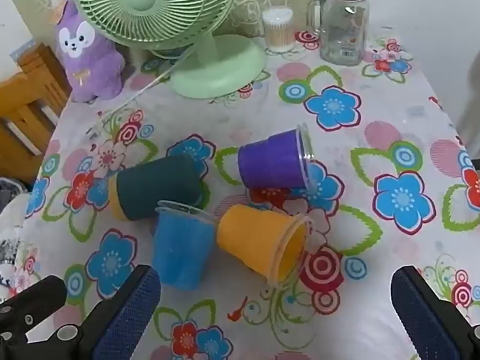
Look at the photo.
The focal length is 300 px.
If the image were displayed upside down on a monitor, which of the blue cup located at <185, 231> or the purple cup located at <273, 162> would a viewer see further down the screen?
the purple cup
Is it wrong to say the blue cup located at <185, 231> isn't to the right of the orange cup located at <267, 240>?
no
Swiping on a touchscreen showing this image from the blue cup located at <185, 231> straight over to the orange cup located at <267, 240>, would the swipe go right or left?
right
